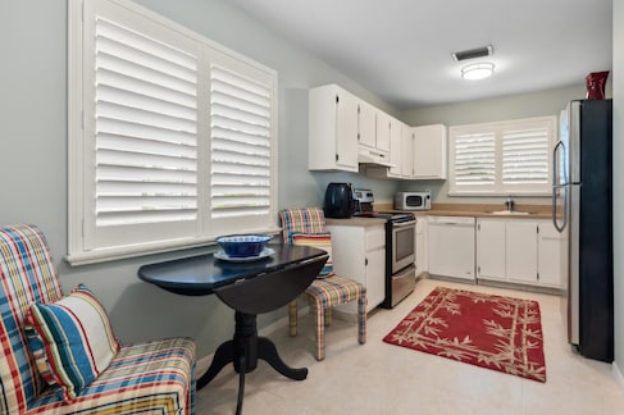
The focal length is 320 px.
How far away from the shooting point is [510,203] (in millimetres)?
3989

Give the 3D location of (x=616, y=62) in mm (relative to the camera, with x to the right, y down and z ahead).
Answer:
(1929, -920, 1769)

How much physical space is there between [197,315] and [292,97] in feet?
6.35

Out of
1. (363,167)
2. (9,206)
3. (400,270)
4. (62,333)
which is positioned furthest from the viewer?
(363,167)

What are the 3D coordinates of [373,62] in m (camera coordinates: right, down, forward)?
(0.67, -1.54, 3.25)

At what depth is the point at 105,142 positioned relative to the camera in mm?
1722

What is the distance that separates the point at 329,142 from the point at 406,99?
2138 mm

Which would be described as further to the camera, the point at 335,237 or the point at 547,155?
the point at 547,155

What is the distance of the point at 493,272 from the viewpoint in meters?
3.64

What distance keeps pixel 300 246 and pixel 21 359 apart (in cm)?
144

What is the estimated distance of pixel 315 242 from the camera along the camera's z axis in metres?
2.61

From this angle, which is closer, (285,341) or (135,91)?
(135,91)

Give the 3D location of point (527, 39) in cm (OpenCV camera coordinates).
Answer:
(192, -150, 257)

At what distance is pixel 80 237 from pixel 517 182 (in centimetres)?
453

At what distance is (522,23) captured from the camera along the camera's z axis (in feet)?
7.70

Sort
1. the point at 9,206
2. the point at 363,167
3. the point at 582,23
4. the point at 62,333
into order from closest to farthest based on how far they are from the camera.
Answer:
the point at 62,333, the point at 9,206, the point at 582,23, the point at 363,167

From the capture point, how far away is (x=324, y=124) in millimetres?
2976

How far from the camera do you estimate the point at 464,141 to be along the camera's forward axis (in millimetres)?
4384

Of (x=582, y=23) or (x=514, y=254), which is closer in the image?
(x=582, y=23)

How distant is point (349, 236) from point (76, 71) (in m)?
2.07

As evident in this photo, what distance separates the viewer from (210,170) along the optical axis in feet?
7.27

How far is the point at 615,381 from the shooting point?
176cm

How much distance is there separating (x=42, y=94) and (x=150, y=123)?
443 mm
